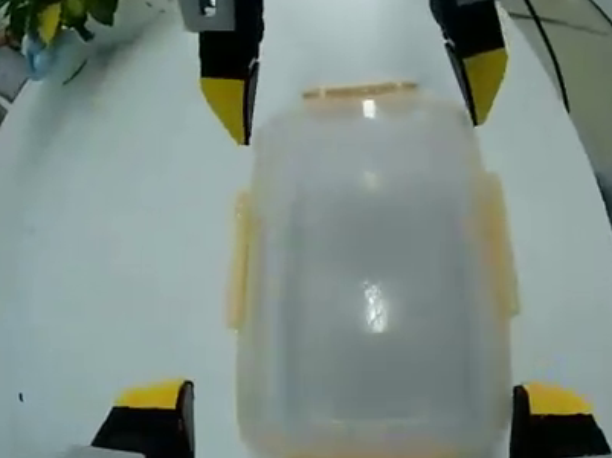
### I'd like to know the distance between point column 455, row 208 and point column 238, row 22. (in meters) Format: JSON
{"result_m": 0.168}

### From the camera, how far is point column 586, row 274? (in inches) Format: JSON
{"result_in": 6.1}

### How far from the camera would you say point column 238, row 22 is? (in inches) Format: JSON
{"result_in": 4.0}

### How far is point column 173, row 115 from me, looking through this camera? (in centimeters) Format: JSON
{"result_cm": 30.4}

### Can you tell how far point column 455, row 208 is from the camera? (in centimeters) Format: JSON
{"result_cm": 19.5}

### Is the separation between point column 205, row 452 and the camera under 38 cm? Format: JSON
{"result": true}

